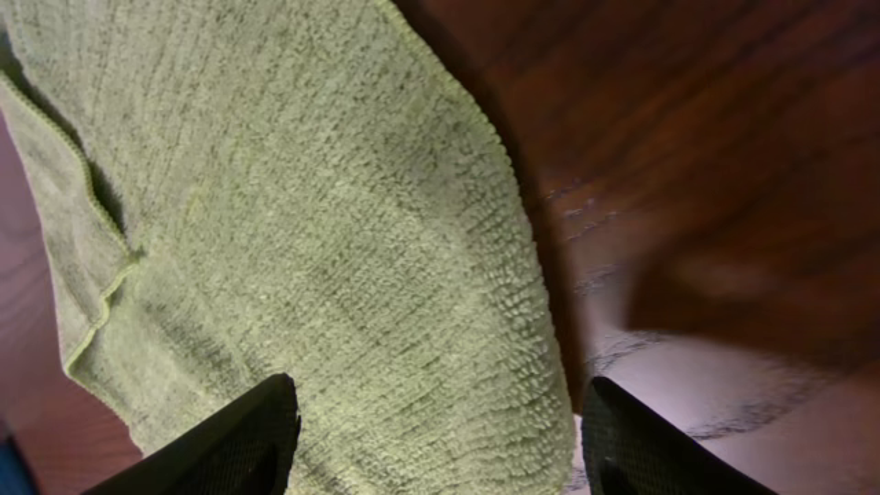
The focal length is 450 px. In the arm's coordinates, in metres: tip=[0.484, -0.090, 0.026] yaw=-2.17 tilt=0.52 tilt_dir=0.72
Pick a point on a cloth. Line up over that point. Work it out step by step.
Cloth: at (289, 233)
Where the gripper would land: (488, 349)
Error right in the image ≈ -0.073 m
Error up in the image ≈ 0.022 m
Image right, in the arm's axes = (cos(yaw), sin(yaw)) = (cos(-2.17), sin(-2.17)) = (-0.564, -0.826)
Image up, in the arm's axes = (-sin(yaw), cos(yaw)) = (0.826, -0.564)
Move = error right × image right + error up × image up = -0.073 × (-0.564, -0.826) + 0.022 × (0.826, -0.564) = (0.059, 0.048) m
Goal = tip + move = (0.484, -0.090) + (0.059, 0.048) = (0.543, -0.042) m
Distance to move = √(0.059² + 0.048²) = 0.076 m
Lined up before moving (within 0.02 m)? 0.076 ≥ 0.02, so no
